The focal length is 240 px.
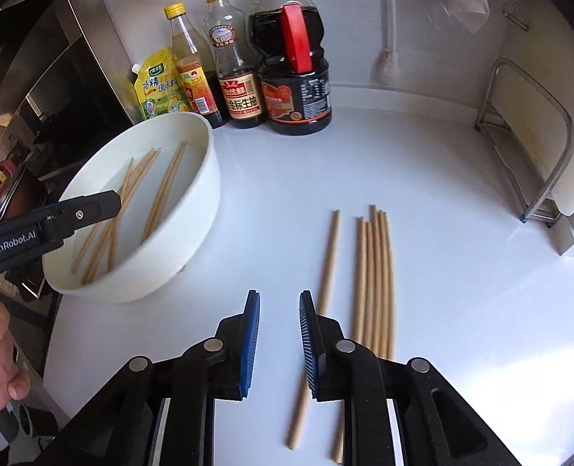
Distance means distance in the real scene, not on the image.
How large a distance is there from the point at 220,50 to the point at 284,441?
45.5cm

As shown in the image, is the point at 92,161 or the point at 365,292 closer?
the point at 365,292

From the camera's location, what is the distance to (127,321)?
0.22 meters

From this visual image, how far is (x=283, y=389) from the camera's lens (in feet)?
0.57

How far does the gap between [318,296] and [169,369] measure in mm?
164

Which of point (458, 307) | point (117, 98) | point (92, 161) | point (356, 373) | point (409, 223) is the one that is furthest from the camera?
point (117, 98)

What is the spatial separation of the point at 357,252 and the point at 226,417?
19.8cm

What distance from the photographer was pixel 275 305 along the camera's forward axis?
0.22m

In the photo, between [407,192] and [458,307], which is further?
[407,192]

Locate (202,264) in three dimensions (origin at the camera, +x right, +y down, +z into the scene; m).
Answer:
(-0.091, 0.033, 0.250)

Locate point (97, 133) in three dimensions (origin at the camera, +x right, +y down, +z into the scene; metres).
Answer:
(-0.431, -0.237, 0.398)

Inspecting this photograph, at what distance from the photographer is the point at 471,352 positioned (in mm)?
158

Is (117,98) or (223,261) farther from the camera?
(117,98)

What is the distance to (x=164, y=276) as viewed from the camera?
21.9cm

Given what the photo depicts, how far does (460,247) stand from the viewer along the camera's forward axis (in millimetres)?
216

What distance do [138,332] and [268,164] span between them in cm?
26.5

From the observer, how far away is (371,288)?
0.21 meters

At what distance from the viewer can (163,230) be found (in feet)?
0.59

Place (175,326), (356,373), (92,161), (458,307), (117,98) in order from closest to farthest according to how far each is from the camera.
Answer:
1. (356,373)
2. (458,307)
3. (175,326)
4. (92,161)
5. (117,98)

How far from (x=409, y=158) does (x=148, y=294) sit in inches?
14.67

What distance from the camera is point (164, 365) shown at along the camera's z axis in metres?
0.07

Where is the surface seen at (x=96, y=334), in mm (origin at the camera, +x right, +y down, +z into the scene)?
(-236, 123, 214)

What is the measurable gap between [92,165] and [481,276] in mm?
566
